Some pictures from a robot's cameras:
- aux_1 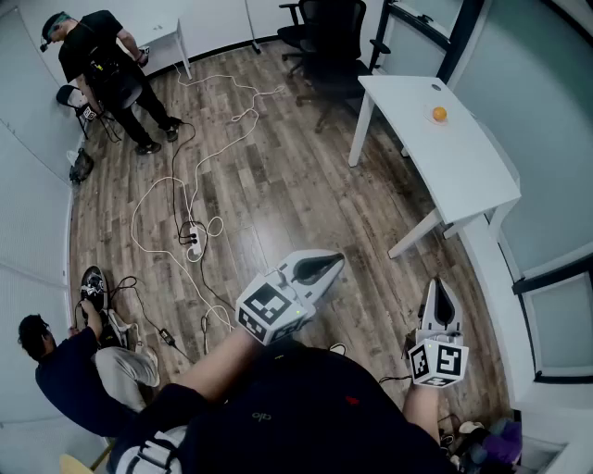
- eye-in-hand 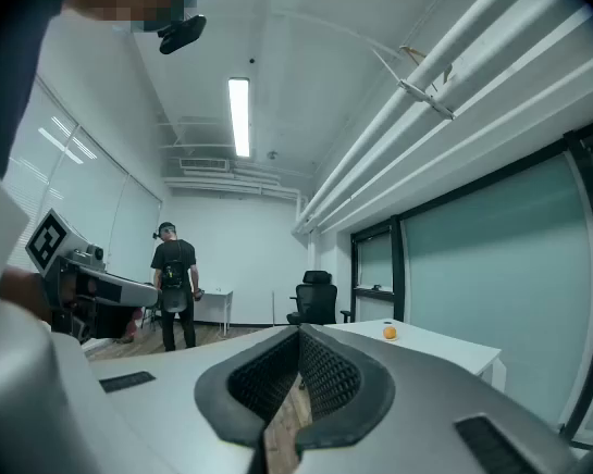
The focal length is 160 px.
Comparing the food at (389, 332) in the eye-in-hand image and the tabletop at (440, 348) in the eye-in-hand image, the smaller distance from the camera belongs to the tabletop.
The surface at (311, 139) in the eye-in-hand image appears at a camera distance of 8.6 ft.
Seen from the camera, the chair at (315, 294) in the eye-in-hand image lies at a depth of 6.5 ft.
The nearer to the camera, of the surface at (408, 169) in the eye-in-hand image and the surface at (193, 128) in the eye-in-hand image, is the surface at (408, 169) in the eye-in-hand image.
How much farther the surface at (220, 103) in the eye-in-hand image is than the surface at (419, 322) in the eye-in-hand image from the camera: 2.3 ft.
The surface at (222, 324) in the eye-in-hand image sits 9.2 ft from the camera.
